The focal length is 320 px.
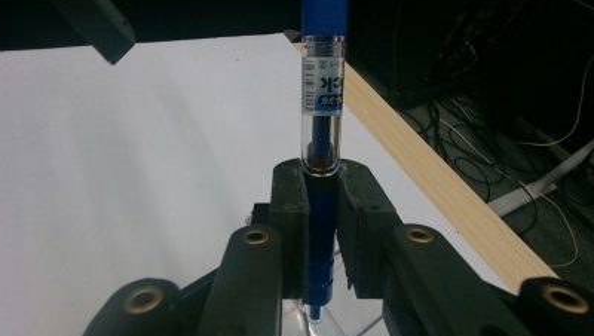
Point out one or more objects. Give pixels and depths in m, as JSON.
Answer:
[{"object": "pen", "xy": [321, 79], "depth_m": 0.076}]

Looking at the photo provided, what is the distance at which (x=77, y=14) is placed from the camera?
0.163 metres

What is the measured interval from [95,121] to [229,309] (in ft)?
1.146

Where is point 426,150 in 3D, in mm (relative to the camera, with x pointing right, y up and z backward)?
(183, 24, -458)

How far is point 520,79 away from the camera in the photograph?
1405 millimetres

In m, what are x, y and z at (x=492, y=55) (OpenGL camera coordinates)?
(0.969, 0.557, -1.610)

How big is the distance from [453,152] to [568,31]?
1.944ft

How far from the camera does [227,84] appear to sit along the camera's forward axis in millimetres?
416

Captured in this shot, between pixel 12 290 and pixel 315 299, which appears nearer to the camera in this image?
pixel 315 299

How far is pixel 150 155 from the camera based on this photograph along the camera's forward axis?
316 mm

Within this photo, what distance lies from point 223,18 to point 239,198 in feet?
1.435

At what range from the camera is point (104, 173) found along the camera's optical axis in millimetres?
291

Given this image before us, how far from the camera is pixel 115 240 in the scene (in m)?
0.255

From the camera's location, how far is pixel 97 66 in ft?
1.245

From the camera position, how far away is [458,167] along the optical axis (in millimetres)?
1434

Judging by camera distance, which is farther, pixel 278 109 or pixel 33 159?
pixel 278 109

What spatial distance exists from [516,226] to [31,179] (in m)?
1.514

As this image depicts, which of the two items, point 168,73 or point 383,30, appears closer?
point 168,73
